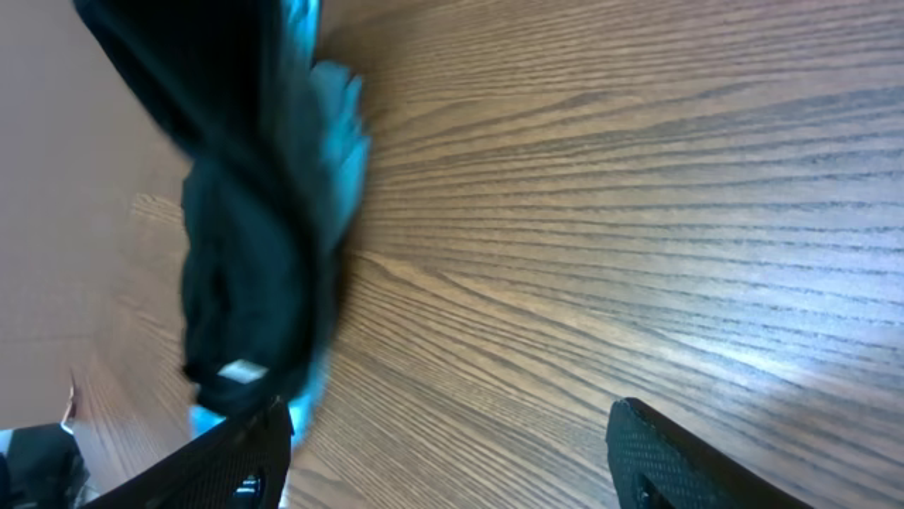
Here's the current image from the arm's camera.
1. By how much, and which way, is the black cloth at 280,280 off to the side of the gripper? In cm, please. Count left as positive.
12.3
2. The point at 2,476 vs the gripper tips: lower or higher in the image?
lower
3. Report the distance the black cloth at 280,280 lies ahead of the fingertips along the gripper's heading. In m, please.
0.220
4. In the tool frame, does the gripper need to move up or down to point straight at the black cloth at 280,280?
down
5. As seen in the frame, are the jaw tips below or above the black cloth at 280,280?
below
